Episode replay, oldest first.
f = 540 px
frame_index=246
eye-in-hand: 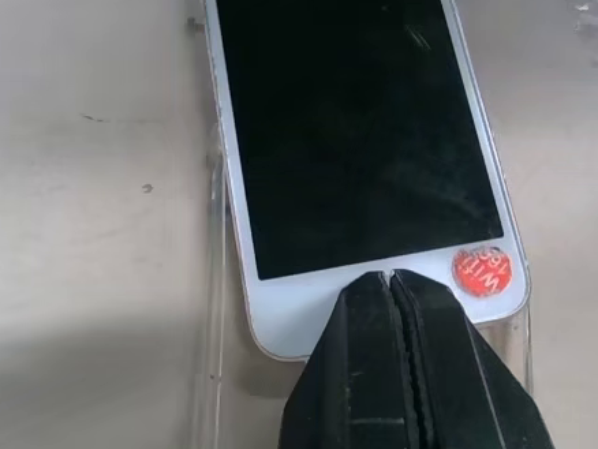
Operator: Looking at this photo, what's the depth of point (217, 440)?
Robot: 9.2 cm
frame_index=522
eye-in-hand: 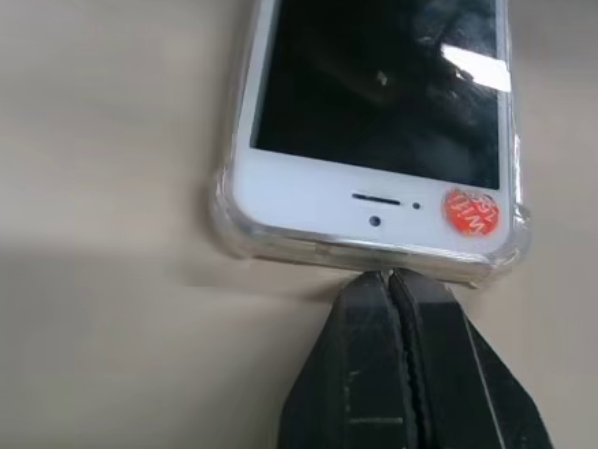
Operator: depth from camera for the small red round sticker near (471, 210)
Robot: 10.4 cm
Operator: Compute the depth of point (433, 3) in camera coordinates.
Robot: 12.4 cm
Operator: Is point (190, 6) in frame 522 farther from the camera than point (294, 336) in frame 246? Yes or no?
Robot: yes
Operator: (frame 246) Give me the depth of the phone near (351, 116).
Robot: 11.4 cm
